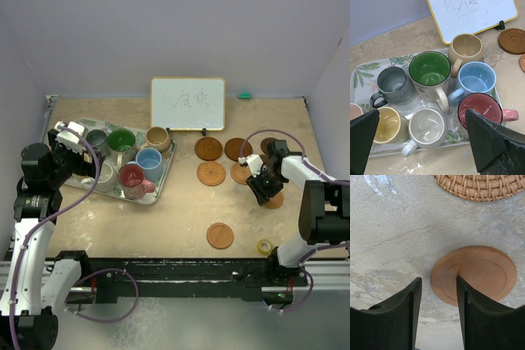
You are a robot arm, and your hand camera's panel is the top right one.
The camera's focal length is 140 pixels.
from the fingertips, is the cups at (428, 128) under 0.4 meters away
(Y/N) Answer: Y.
